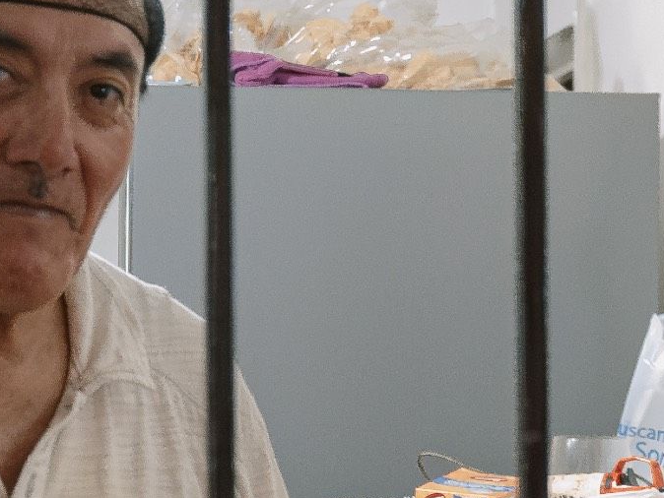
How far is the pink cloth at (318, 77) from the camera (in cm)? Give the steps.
Edges: (231, 71), (385, 74)
Real span ≈ 28.4 cm
Apparent span = √((385 - 231)² + (74 - 71)²) = 154 px
Focal length ≈ 1890 px
Distance = focal length · real span / apparent span = 1890 · 28.4 / 154 = 348.5 cm
